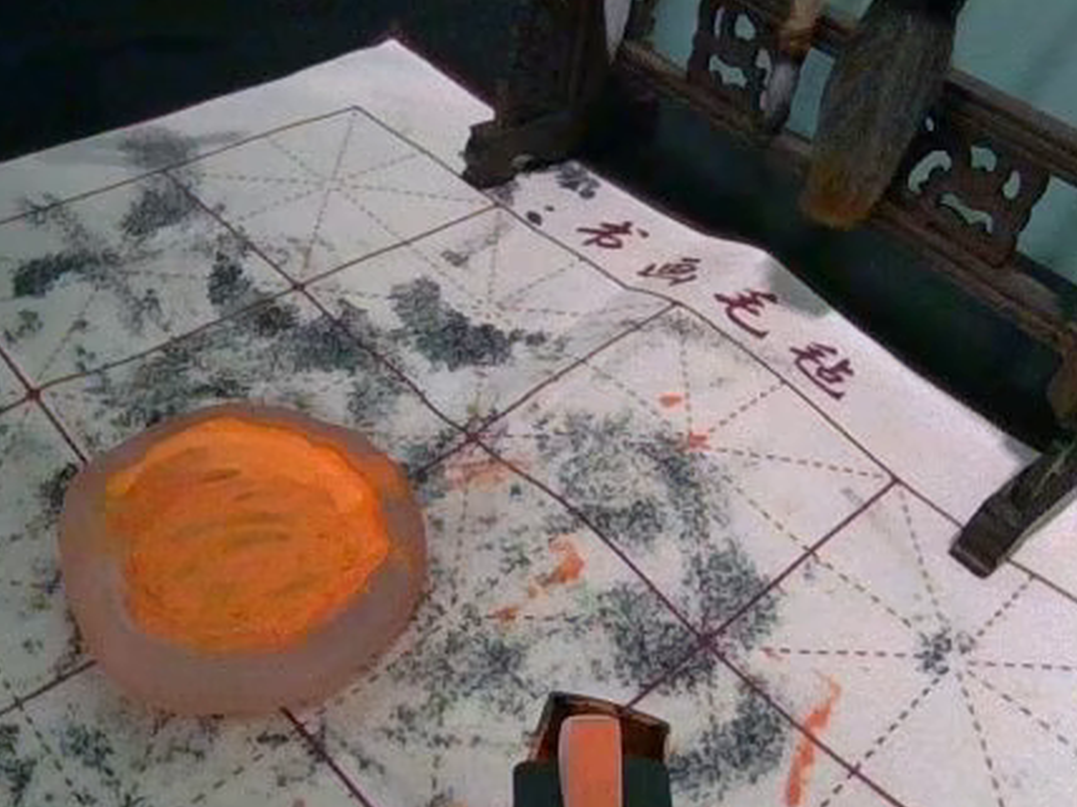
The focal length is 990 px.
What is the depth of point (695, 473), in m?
0.310
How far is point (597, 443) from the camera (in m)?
0.314
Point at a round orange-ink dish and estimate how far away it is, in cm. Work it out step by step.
Location: (242, 546)
Edge pixels: (69, 594), (422, 523)
Size in pixels = sqrt((422 - 69)^2 + (594 - 523)^2) = 360 px
Physical size ≈ 9.2 cm
Distance from the camera = focal length * physical size / size in pixels = 990 * 9.2 / 360 = 25.3 cm
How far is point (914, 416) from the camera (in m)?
0.341
